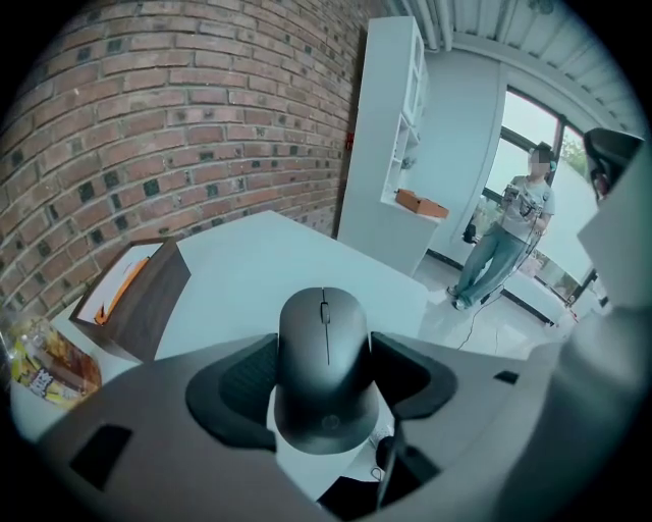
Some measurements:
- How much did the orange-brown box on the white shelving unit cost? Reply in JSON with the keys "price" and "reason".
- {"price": null, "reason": "The photo doesn't show what the box cost, so I can't tell."}
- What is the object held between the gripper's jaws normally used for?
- It is normally used to move a pointer and click on things on a computer screen.
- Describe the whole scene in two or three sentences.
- A gripper holds a dark computer mouse above a white table, with a dark box and a container with yellow on it off to the left. A brick wall rises behind the table, next to a tall white shelving unit. In the background, a person in a light T-shirt stands near large windows.
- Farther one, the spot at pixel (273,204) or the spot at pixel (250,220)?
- the spot at pixel (273,204)
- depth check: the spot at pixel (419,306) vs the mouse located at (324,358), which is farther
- the spot at pixel (419,306)
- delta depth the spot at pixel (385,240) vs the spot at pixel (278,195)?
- 31.6 centimetres
